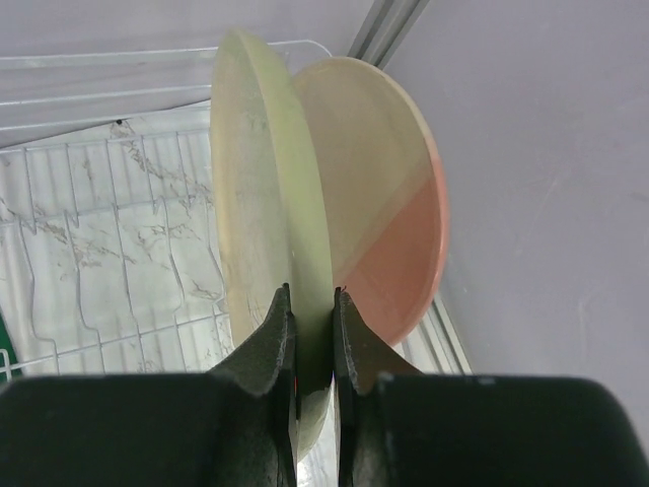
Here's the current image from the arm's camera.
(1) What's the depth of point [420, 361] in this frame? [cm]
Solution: 40.8
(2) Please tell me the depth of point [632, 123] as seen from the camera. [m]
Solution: 0.227
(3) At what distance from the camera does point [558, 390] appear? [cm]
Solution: 3.4
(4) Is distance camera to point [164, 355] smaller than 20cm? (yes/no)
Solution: no
